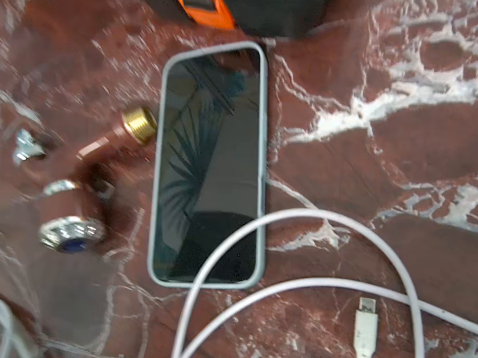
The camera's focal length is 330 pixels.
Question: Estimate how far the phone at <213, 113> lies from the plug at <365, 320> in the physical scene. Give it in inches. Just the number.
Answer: 5.9

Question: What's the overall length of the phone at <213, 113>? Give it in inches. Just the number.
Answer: 5.4

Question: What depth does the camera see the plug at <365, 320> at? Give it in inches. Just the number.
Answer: 6.9

